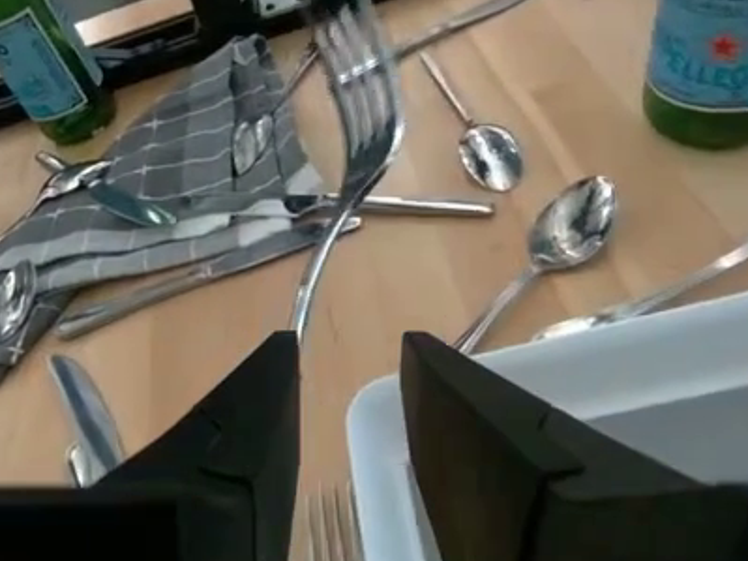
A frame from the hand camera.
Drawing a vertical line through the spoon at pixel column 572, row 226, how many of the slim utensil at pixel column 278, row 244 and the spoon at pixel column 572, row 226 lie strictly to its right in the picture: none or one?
none
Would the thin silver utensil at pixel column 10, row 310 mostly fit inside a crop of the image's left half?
yes
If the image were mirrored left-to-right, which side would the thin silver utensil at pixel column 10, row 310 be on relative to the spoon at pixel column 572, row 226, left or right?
right
